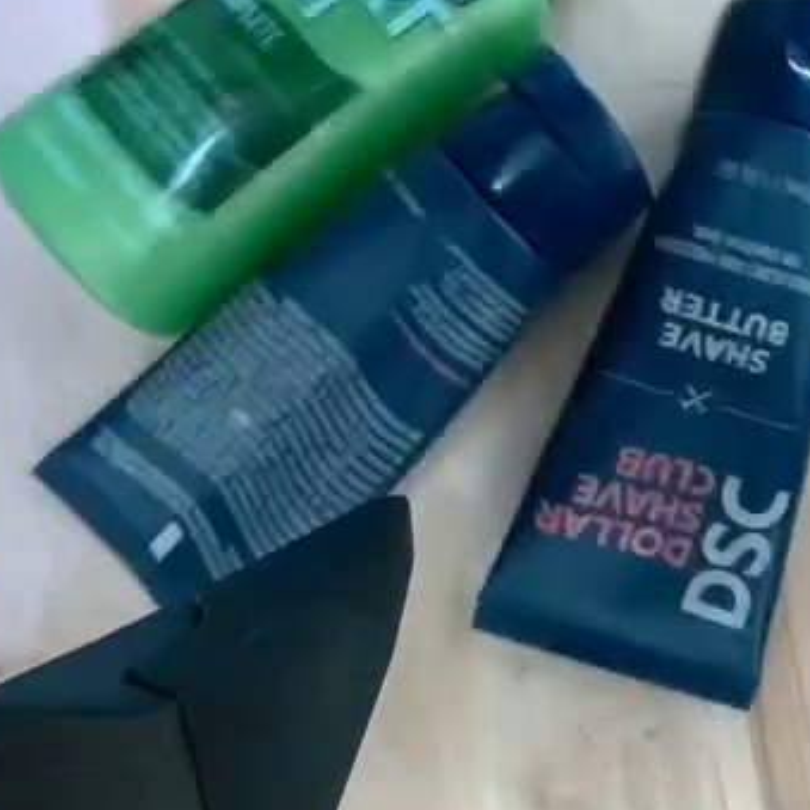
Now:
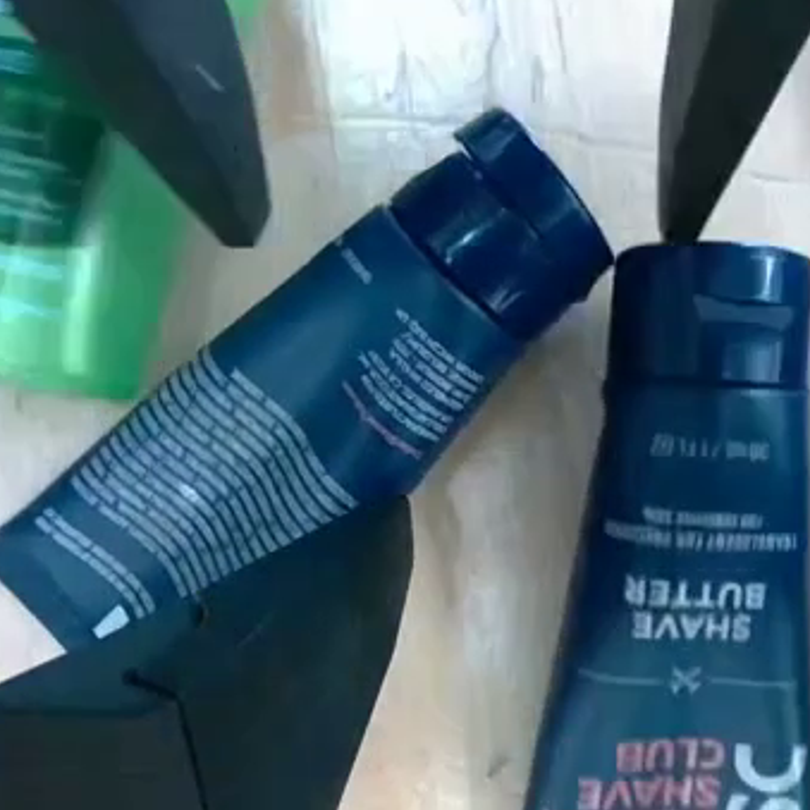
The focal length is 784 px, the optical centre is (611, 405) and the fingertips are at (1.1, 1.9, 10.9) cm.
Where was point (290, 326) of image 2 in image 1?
[343, 259]
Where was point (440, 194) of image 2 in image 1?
[489, 127]
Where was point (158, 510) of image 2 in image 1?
[211, 433]
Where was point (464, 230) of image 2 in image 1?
[512, 162]
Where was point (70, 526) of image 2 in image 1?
[126, 447]
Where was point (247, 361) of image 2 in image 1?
[300, 293]
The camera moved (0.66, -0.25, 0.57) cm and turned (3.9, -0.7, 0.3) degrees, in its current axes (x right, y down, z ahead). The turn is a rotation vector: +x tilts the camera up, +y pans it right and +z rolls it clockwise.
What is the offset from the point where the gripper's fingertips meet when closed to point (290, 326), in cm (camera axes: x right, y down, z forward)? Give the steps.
In image 1: (343, 259)
Lens distortion: small
Without the rotation = (343, 259) rotated by (-3.9, 0.7, -0.3) degrees = (356, 315)
Disparity in x = 356 - 290 = 66 px
Pixels from centre = 356 - 611 = -255 px
Depth = (focal length * move right - pixels from centre * move ahead) / disparity = (784 * 0.66 - (-255) * 0.57) / 66 = (517.44 - (-145.35)) / 66 = 662.79 / 66 = 10.0 cm
Right of the camera = (x - centre x) * depth / focal length = (290 - 611) * 10.0 / 784 = -4.1 cm
Down from the camera = (y - centre y) * depth / focal length = (326 - 405) * 10.0 / 784 = -1.0 cm
Offset = (right, down, depth) - fingertips = (-4.1, -1.0, 10.0) - (1.1, 1.9, 10.9) = (-5.2, -2.9, -0.9) cm
Is that point where the fingertips would close? no
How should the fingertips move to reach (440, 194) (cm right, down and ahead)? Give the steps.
In image 1: (489, 127)
Lens distortion: small
Without the rotation = (489, 127) rotated by (-3.9, 0.7, -0.3) degrees = (500, 187)
Disparity in x = 500 - 440 = 60 px
Pixels from centre = 500 - 611 = -111 px
Depth = (focal length * move right - pixels from centre * move ahead) / disparity = (784 * 0.66 - (-111) * 0.57) / 60 = (517.44 - (-63.27)) / 60 = 580.71 / 60 = 9.7 cm
Right of the camera = (x - centre x) * depth / focal length = (440 - 611) * 9.7 / 784 = -2.1 cm
Down from the camera = (y - centre y) * depth / focal length = (194 - 405) * 9.7 / 784 = -2.6 cm
Offset = (right, down, depth) - fingertips = (-2.1, -2.6, 9.7) - (1.1, 1.9, 10.9) = (-3.2, -4.5, -1.2) cm
Is that point where the fingertips would close? no
